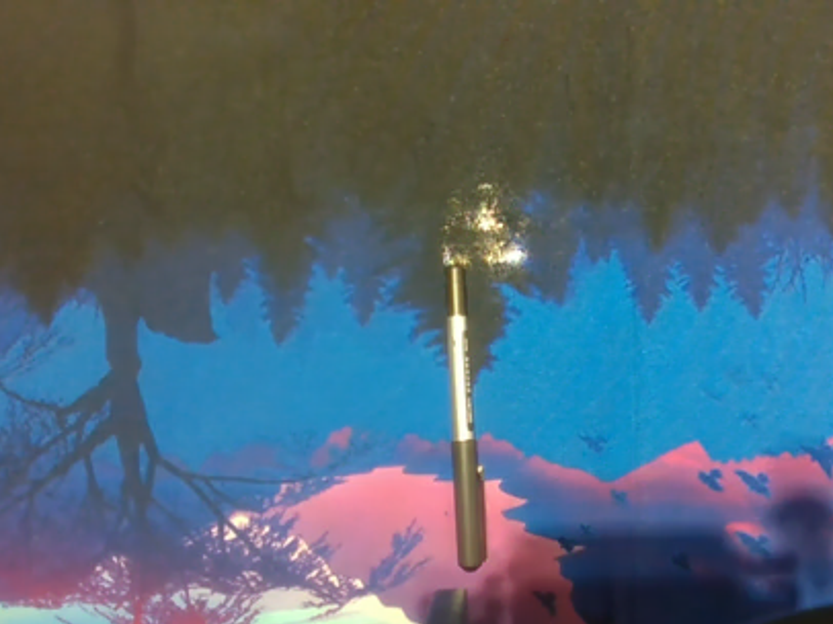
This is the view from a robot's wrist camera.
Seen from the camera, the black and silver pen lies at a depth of 42.6 centimeters.
